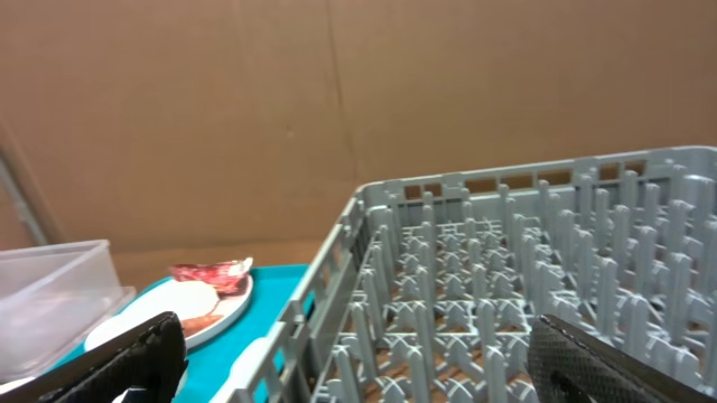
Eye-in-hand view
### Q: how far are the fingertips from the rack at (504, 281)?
about 37cm

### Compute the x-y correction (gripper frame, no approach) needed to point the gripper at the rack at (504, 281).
right: 17cm, down: 19cm

